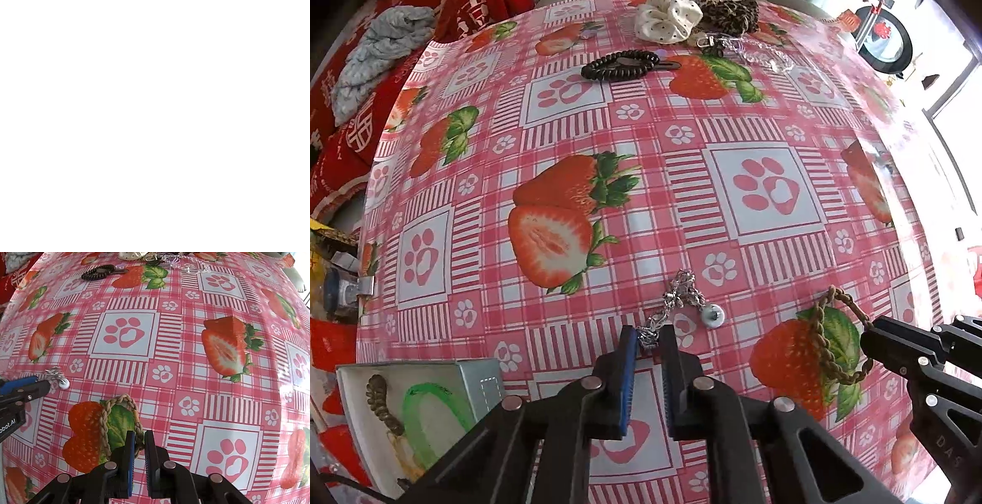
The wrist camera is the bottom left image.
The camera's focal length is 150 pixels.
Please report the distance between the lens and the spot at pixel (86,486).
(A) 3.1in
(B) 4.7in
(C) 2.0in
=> (C)
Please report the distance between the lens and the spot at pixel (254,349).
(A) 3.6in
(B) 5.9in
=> (B)
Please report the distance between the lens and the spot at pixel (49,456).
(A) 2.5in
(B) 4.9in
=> (B)
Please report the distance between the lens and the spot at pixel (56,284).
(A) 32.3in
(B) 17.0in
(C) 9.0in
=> (C)
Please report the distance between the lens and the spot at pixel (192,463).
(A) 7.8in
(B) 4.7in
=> (B)
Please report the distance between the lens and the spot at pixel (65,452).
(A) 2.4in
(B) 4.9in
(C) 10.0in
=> (B)
